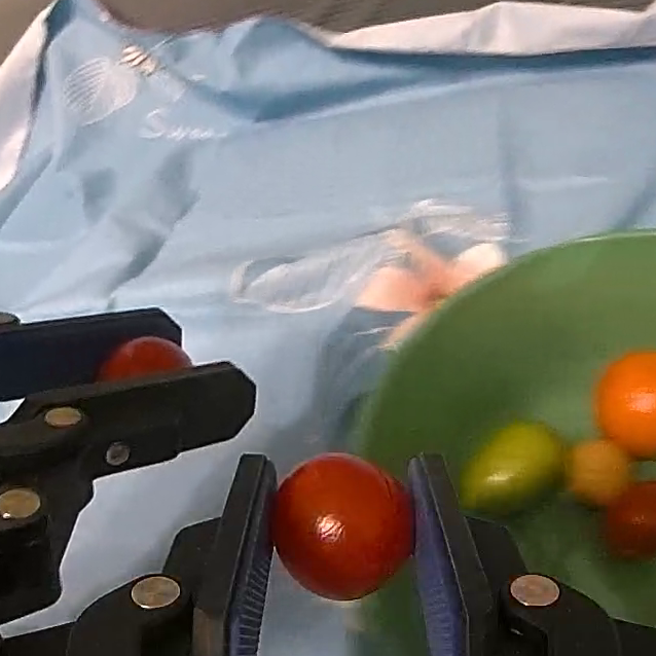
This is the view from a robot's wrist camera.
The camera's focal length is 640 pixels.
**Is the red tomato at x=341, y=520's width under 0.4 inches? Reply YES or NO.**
NO

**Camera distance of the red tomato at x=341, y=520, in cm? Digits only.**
10.6

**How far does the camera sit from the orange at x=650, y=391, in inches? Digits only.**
8.8

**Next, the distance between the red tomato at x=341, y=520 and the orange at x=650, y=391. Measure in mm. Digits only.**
167

